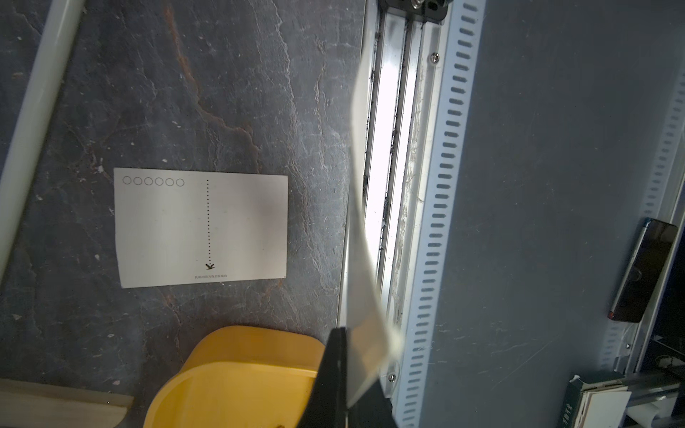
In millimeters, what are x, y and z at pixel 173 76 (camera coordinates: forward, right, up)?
(199, -143, 103)

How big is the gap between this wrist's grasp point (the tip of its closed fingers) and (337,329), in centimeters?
0.8

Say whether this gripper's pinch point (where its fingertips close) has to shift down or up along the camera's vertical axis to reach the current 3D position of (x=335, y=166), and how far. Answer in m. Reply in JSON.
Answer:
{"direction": "up", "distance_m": 0.090}

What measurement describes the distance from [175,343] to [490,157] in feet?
1.28

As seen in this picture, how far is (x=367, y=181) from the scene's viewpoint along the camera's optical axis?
25.7 cm

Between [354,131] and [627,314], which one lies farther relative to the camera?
[627,314]

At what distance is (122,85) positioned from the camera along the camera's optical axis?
0.629 feet

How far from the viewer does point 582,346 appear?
0.39 m

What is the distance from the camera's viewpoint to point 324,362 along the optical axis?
0.07m

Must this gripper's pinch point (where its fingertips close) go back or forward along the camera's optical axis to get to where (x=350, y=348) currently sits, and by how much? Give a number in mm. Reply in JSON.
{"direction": "back", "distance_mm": 25}

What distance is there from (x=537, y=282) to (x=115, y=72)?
52.0cm

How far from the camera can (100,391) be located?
0.23 metres

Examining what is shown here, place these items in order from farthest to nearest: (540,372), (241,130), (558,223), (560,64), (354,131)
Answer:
(540,372) → (558,223) → (560,64) → (354,131) → (241,130)

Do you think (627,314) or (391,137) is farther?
(627,314)

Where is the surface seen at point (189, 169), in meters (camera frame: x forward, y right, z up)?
(0.214, -0.140, 0.032)

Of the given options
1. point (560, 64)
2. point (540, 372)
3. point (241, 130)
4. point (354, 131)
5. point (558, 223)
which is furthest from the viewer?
point (540, 372)

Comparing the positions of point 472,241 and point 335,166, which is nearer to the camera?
point 335,166

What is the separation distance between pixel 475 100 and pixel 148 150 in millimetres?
327

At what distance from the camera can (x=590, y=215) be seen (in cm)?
34.3

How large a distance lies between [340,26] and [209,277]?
0.840 ft

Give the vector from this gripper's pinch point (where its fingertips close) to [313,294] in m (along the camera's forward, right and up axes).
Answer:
(0.167, -0.036, -0.038)

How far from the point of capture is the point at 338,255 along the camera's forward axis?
0.858ft

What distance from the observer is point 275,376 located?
263 mm

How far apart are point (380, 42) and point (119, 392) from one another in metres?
0.41

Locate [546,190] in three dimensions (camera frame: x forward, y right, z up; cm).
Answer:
(31.5, 26.4, 2.2)

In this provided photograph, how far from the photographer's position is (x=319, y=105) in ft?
0.76

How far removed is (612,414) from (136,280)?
0.70 metres
